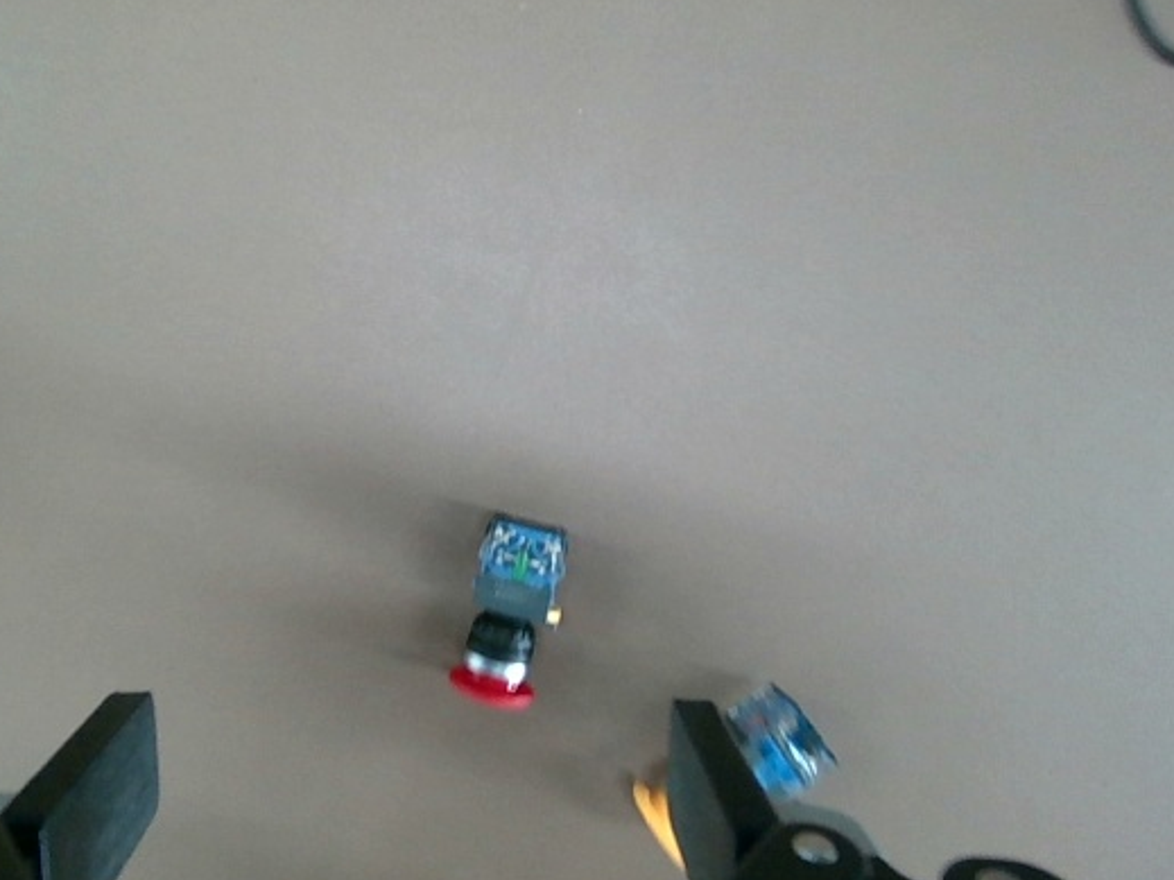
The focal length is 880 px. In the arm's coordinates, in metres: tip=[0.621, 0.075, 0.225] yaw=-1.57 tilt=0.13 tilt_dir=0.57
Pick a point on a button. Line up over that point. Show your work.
Button: pixel (507, 614)
Spot straight below the gripper: (482, 539)
Error right in the picture ≈ 0.010 m
Error up in the picture ≈ -0.031 m
Picture right, in the arm's axes = (cos(yaw), sin(yaw)) = (cos(-1.57), sin(-1.57)) = (0.001, -1.000)
Picture up, in the arm's axes = (-sin(yaw), cos(yaw)) = (1.000, 0.001)
Move = error right × picture right + error up × picture up = 0.010 × (0.001, -1.000) + (-0.031) × (1.000, 0.001) = (-0.031, -0.010) m
Goal = tip + move = (0.621, 0.075) + (-0.031, -0.010) = (0.590, 0.065) m
Distance to move = √((-0.031)² + (-0.010)²) = 0.033 m
Lined up before moving (within 0.02 m)? 0.033 ≥ 0.02, so no
